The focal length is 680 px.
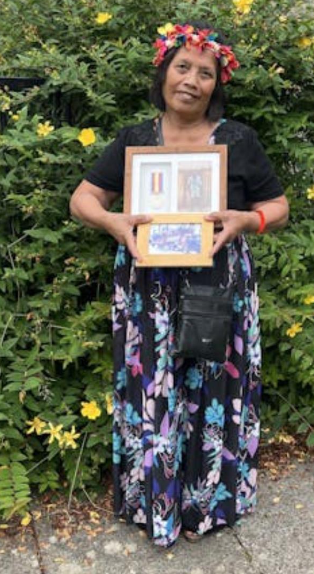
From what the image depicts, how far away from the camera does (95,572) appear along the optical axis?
2462mm

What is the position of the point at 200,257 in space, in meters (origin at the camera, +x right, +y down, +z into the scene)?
(0.13, -0.09, 2.05)

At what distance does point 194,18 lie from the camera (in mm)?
3047

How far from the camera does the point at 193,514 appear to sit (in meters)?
2.58

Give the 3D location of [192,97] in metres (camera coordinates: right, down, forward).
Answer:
(0.11, -0.59, 2.12)

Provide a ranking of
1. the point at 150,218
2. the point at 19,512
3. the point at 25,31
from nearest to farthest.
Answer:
the point at 150,218 → the point at 19,512 → the point at 25,31

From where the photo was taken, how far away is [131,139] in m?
2.26

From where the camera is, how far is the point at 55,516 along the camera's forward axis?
273 centimetres

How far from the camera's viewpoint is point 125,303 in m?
2.38

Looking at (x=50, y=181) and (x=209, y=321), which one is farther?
(x=50, y=181)

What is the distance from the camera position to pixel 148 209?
2.14 meters

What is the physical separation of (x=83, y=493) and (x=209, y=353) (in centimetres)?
103

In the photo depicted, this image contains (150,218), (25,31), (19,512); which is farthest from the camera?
(25,31)

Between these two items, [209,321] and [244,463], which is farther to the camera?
[244,463]

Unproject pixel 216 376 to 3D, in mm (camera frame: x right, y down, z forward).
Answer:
(204, 309, 2370)

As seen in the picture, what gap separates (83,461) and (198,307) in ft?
3.33

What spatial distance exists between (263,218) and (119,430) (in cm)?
99

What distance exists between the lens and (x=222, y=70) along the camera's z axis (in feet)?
7.18

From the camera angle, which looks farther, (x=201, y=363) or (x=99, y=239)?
(x=99, y=239)

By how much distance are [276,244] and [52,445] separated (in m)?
1.29

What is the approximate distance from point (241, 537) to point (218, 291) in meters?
1.06

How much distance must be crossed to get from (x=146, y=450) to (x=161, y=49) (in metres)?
1.38

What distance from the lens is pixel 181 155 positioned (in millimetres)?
2140
